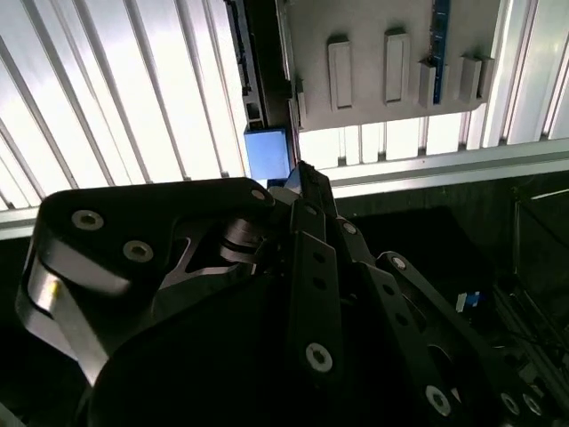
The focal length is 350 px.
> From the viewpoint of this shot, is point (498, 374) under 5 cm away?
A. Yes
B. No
B
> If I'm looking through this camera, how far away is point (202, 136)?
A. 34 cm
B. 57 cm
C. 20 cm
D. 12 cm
A
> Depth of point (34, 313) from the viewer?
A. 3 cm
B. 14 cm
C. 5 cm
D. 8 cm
D
